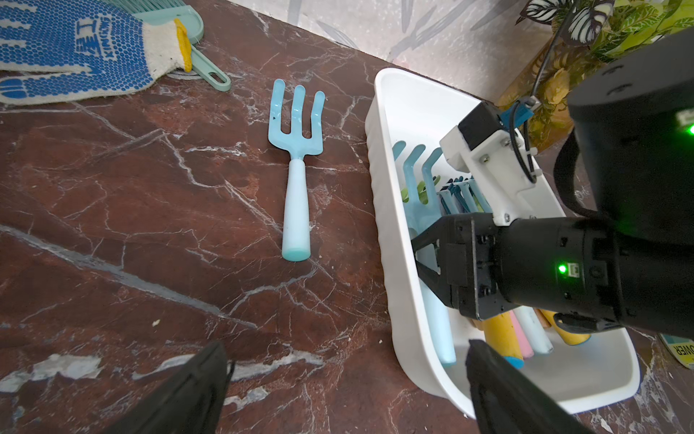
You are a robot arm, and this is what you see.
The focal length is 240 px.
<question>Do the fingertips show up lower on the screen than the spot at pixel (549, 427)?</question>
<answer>no</answer>
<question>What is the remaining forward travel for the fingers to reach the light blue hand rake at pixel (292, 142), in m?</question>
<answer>0.227 metres</answer>
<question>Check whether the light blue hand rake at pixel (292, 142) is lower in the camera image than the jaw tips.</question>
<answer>no</answer>
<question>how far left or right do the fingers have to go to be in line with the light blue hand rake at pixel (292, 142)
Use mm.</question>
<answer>61 millimetres left</answer>
